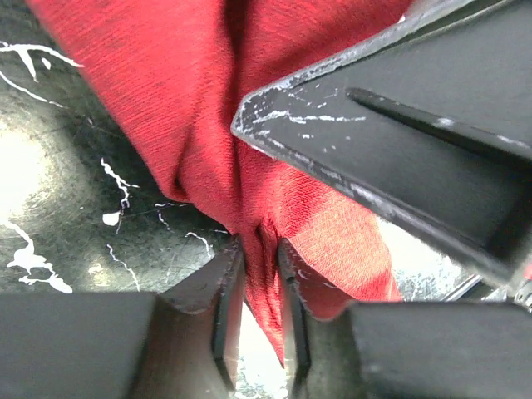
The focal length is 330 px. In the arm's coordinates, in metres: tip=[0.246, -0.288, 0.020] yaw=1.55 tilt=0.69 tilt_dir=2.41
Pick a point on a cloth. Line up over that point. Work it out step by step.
Cloth: pixel (170, 66)
Going straight down, the gripper lands at: (263, 244)
Gap right in the picture: about -0.037 m
Gap up in the picture: about 0.075 m
Picture right, in the arm's axes = (cos(yaw), sin(yaw)) = (cos(1.55), sin(1.55)) = (0.021, 1.000)
Picture up, in the arm's axes = (-sin(yaw), cos(yaw)) = (-1.000, 0.021)
Move = gap right * picture right + gap up * picture up = -0.037 * (0.021, 1.000) + 0.075 * (-1.000, 0.021) = (-0.076, -0.035) m
New position = tip + move = (0.246, -0.288) + (-0.076, -0.035) = (0.170, -0.323) m
Distance to move = sqrt((-0.076)^2 + (-0.035)^2) = 0.084 m
Lined up already (within 0.02 m)? 0.084 >= 0.02, so no
